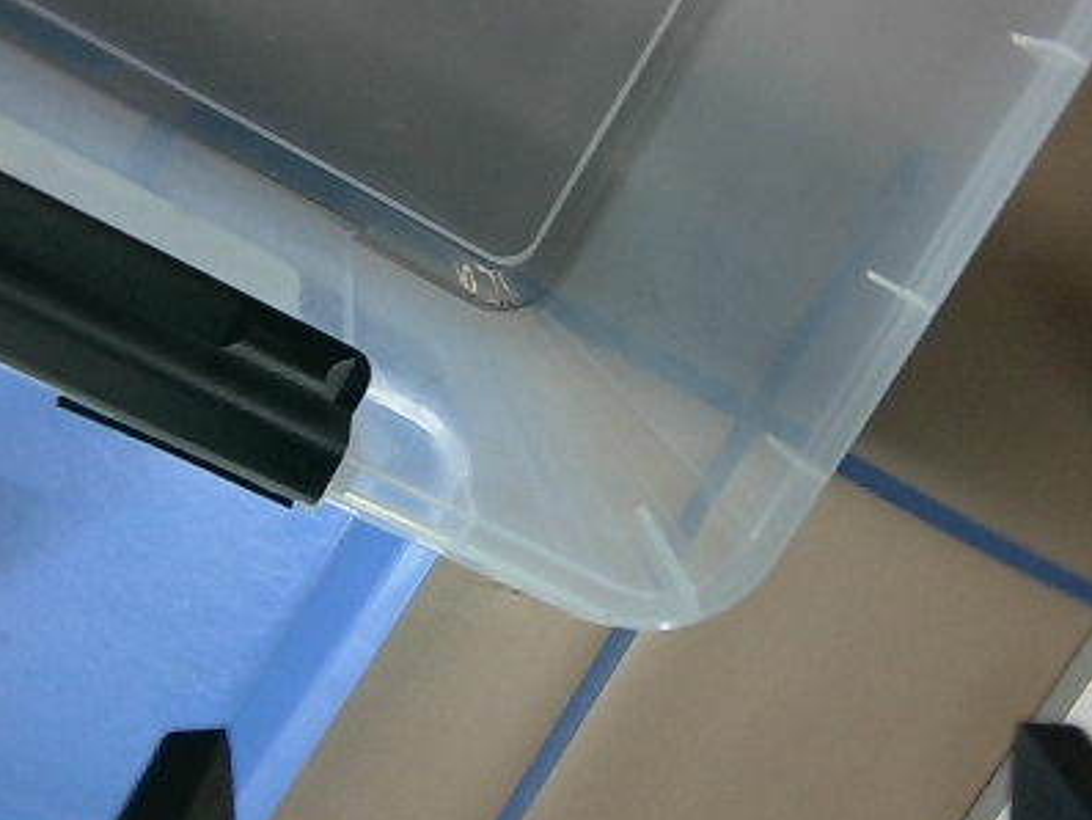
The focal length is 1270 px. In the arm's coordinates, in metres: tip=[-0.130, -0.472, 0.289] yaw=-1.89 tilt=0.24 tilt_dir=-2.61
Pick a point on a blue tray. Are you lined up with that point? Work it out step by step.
Blue tray: at (111, 595)
Spot straight below the gripper: (413, 238)
Offset right in the image ≈ -0.109 m
Offset up in the image ≈ -0.122 m
Image right, in the arm's axes = (cos(yaw), sin(yaw)) = (cos(-1.89), sin(-1.89)) = (-0.314, -0.949)
Image up, in the arm's axes = (-sin(yaw), cos(yaw)) = (0.949, -0.314)
Move = offset right × image right + offset up × image up = -0.109 × (-0.314, -0.949) + (-0.122) × (0.949, -0.314) = (-0.082, 0.142) m
Goal = tip + move = (-0.130, -0.472) + (-0.082, 0.142) = (-0.212, -0.330) m
Distance to move = √((-0.082)² + 0.142²) = 0.164 m
Lined up (within 0.02 m)? 0.164 ≥ 0.02, so no
